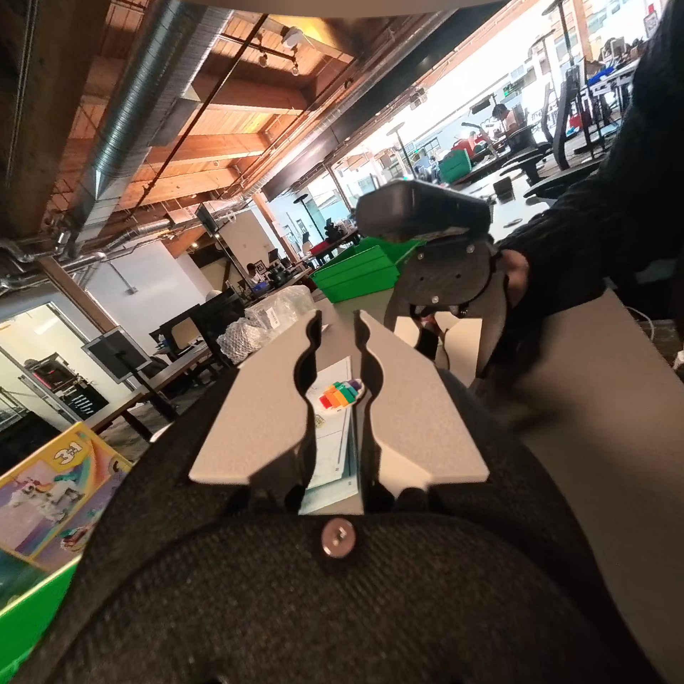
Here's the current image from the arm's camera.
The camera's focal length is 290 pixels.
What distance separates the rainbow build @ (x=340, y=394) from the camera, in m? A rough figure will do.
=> That's 0.33 metres.
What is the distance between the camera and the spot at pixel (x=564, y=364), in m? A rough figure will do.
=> Looks like 0.23 metres.
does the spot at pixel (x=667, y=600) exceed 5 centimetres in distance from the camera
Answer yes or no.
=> yes
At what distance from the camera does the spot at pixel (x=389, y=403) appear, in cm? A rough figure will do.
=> 8 centimetres or so.
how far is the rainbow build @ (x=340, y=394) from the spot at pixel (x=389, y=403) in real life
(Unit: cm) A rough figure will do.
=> It comes to 25 centimetres.
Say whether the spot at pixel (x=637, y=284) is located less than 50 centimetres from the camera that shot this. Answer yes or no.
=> yes
